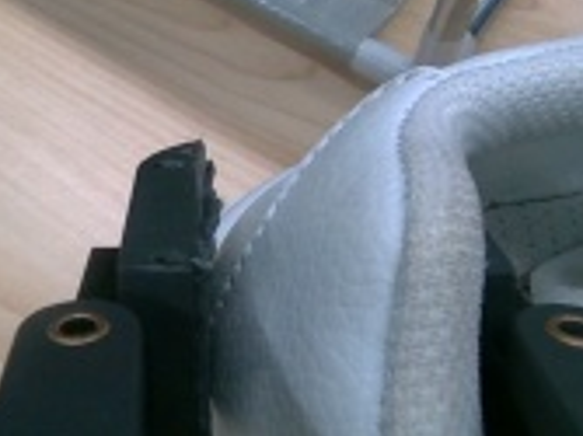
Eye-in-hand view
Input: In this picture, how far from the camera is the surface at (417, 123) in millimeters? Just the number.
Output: 90
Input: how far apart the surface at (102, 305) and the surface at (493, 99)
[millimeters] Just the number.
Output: 53
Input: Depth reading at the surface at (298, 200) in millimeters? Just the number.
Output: 91
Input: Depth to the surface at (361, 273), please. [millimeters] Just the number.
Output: 79
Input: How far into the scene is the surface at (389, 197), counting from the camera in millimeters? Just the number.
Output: 82
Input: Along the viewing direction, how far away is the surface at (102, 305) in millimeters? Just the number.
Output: 77
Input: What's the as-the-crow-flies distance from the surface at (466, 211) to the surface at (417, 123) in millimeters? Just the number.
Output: 14
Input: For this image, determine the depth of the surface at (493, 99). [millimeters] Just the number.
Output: 94
